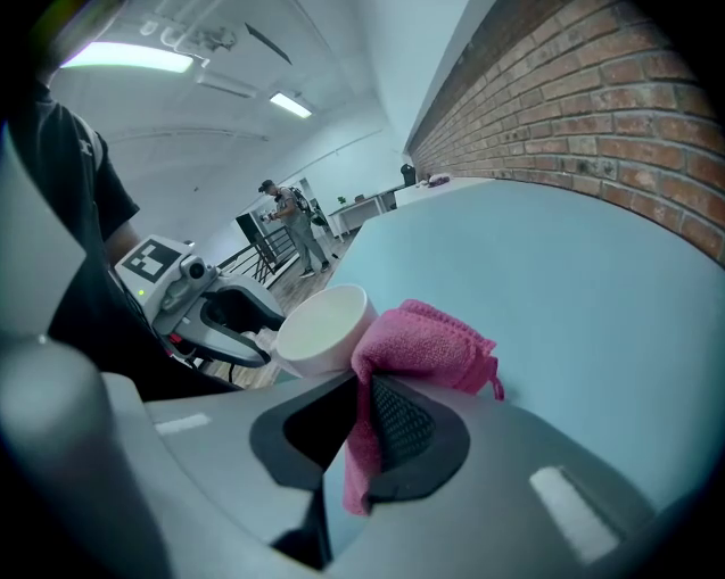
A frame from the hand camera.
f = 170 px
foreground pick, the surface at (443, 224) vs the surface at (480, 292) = surface at (480, 292)
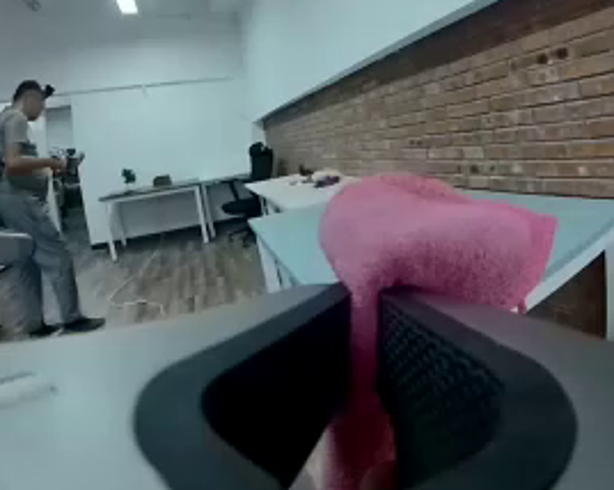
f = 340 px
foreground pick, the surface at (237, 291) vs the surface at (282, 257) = surface at (282, 257)
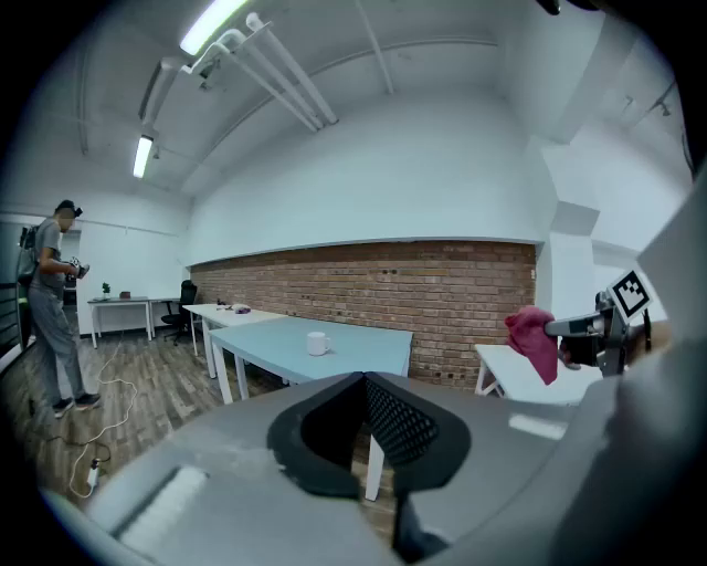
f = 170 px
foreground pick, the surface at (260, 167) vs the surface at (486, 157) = surface at (486, 157)
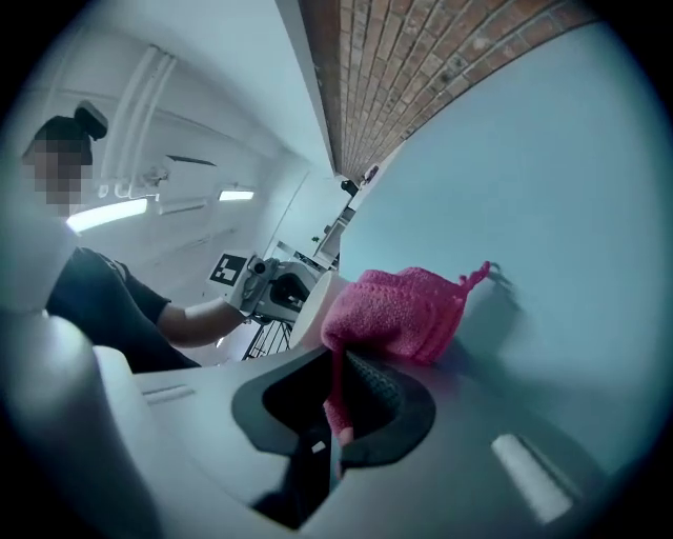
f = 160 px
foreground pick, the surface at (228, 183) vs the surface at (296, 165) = surface at (228, 183)
